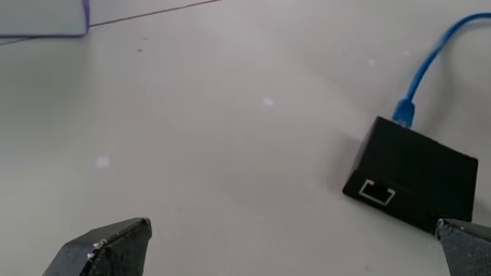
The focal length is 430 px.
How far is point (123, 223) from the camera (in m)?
0.092
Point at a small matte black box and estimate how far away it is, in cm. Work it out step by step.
Location: (411, 177)
Edges: (359, 154), (473, 205)
Size in pixels = √((473 - 359)² + (205 - 154)²) = 125 px
Physical size ≈ 5.7 cm
Distance = focal length · physical size / size in pixels = 430 · 5.7 / 125 = 19.6 cm
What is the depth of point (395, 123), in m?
0.217
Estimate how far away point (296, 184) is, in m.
0.204
